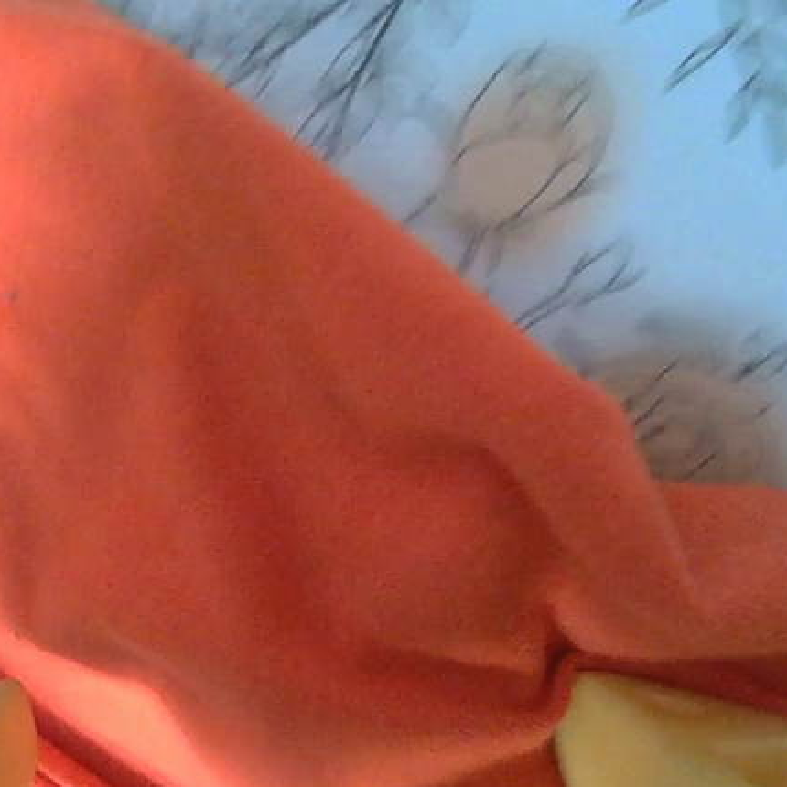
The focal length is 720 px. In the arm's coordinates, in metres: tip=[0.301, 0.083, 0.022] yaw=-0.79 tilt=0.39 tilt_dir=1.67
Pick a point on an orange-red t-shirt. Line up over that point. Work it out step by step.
Orange-red t-shirt: at (176, 421)
Where the gripper would land: (298, 711)
Error right in the image ≈ -0.018 m
Error up in the image ≈ 0.037 m
Image right, in the arm's axes = (cos(yaw), sin(yaw)) = (cos(-0.79), sin(-0.79)) = (0.704, -0.710)
Image up, in the arm's axes = (-sin(yaw), cos(yaw)) = (0.710, 0.704)
Move = error right · image right + error up · image up = -0.018 · (0.704, -0.710) + 0.037 · (0.710, 0.704) = (0.014, 0.039) m
Target = tip + move = (0.301, 0.083) + (0.014, 0.039) = (0.315, 0.122) m
Distance to move = √(0.014² + 0.039²) = 0.041 m
Already lined up (within 0.02 m)? 0.041 ≥ 0.02, so no
